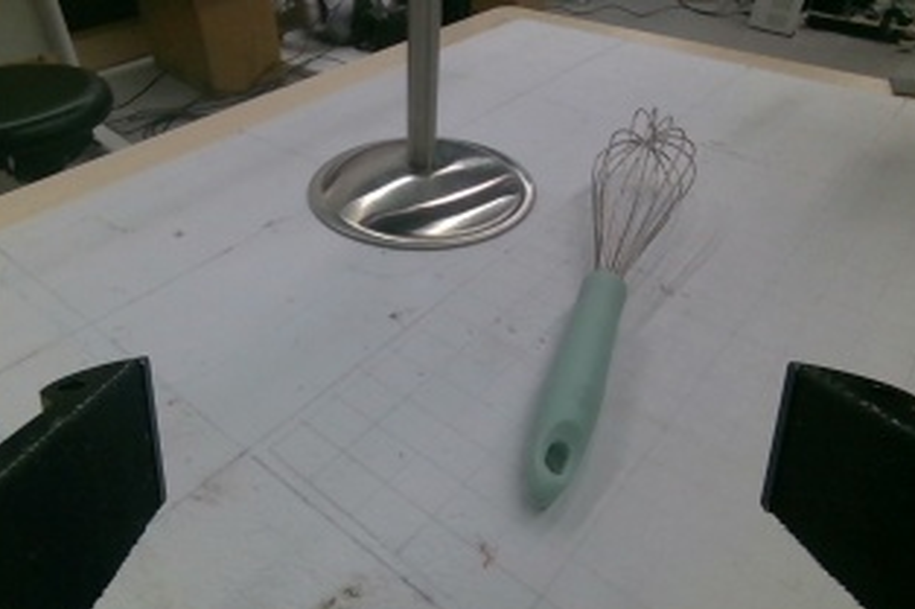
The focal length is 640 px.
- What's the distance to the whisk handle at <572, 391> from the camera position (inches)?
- 10.1 inches
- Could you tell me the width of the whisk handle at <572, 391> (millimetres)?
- 23 millimetres
